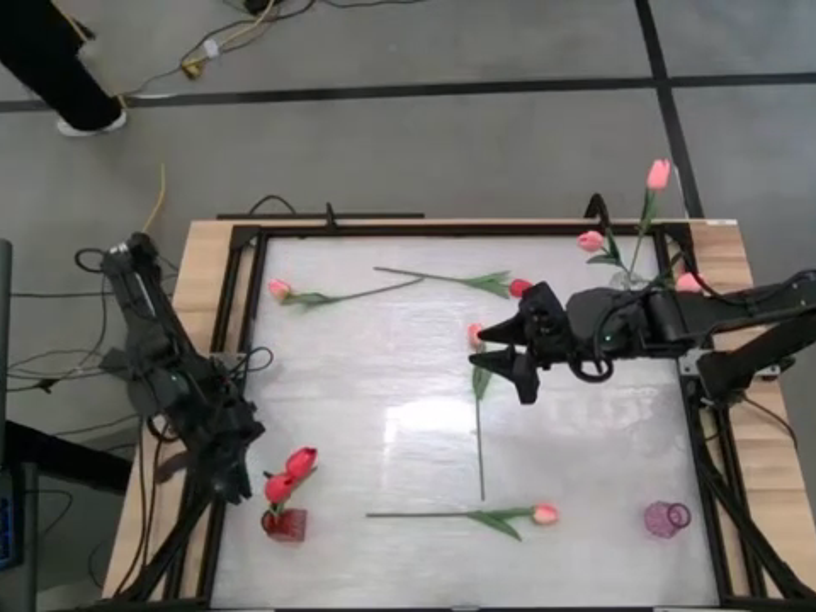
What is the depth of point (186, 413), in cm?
76.9
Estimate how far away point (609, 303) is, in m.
0.59
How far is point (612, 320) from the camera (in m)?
0.59
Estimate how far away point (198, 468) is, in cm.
74.5
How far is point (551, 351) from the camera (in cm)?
68.2
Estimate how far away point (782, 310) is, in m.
0.63
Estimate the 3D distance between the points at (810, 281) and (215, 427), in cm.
79.3
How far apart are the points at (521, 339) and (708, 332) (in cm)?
24.1
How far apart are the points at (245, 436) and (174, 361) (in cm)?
16.9
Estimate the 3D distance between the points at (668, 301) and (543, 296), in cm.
14.9
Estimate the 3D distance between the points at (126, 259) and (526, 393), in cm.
66.9
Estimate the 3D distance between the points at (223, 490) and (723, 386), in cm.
78.3
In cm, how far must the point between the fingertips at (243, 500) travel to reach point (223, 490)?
3.5
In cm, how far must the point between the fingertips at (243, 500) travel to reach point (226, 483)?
4.1
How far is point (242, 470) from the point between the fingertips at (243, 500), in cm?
4.3
